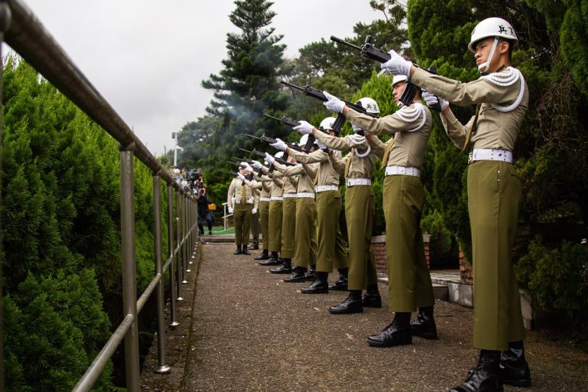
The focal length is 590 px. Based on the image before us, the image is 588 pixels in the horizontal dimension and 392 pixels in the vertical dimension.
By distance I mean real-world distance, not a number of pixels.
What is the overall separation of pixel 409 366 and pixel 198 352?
1375 millimetres

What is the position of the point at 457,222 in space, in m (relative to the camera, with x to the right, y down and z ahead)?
(1.39, 0.22, 5.07)

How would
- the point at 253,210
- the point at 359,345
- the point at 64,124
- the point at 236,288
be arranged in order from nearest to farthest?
1. the point at 64,124
2. the point at 359,345
3. the point at 236,288
4. the point at 253,210

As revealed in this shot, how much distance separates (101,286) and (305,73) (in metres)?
38.9

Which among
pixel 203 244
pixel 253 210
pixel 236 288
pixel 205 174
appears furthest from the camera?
pixel 205 174

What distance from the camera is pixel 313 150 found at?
29.6 ft

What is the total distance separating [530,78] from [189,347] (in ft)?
10.3

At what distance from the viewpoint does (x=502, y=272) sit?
326 centimetres

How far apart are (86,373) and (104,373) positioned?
1.04 metres

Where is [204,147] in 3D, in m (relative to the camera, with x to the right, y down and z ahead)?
(-5.87, -3.19, 38.42)

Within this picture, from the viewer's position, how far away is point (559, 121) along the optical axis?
13.5 feet

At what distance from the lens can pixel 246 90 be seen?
32.1 metres

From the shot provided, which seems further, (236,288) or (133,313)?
(236,288)

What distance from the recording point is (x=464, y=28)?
5161mm

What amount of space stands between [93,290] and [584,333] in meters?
3.52

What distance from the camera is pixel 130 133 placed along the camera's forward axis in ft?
6.59

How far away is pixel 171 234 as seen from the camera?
4.12 meters

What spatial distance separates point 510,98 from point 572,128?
102 cm

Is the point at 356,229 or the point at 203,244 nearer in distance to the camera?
the point at 356,229

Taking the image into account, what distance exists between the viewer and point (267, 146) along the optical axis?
1141 inches

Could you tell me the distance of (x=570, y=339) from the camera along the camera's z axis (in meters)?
4.34

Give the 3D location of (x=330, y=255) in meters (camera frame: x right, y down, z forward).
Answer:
(0.43, 0.70, 7.03)

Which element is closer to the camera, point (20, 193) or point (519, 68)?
point (20, 193)
